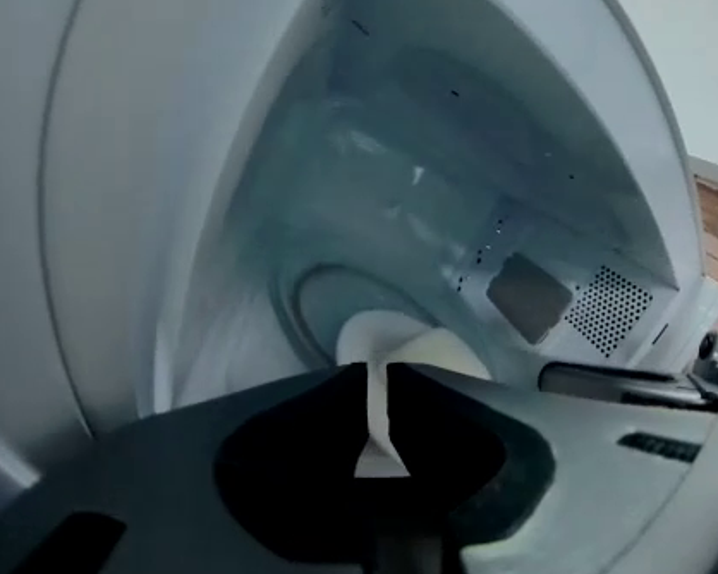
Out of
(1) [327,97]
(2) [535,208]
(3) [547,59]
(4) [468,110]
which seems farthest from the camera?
(2) [535,208]

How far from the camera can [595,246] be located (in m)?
0.194

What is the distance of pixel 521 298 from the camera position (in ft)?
0.879

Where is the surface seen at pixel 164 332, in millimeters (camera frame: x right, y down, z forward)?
(-53, 14, 64)

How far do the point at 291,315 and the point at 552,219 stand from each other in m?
0.292

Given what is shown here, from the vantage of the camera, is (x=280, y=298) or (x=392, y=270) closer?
(x=280, y=298)

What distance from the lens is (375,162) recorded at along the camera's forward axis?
11.41 inches

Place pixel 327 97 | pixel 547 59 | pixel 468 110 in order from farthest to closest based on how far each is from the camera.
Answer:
pixel 327 97, pixel 468 110, pixel 547 59

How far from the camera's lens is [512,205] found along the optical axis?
305mm

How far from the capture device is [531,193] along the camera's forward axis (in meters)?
0.237

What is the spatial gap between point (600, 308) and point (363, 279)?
0.241m

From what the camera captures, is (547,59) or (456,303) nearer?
(547,59)

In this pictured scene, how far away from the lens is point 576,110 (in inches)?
1.99

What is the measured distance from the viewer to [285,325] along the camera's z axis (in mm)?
183

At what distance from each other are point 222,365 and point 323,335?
0.250 feet

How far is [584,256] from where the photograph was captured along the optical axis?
0.205m

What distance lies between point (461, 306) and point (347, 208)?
205 millimetres

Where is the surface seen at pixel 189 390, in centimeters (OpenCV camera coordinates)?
(-8.0, 5.2, 11.3)

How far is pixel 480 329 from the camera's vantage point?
31.1 cm

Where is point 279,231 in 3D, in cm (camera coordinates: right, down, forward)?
(-8.9, -6.0, 27.6)

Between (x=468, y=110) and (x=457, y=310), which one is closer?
(x=468, y=110)

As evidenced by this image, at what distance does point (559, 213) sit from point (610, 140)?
0.219 m

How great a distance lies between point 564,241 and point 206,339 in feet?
1.075
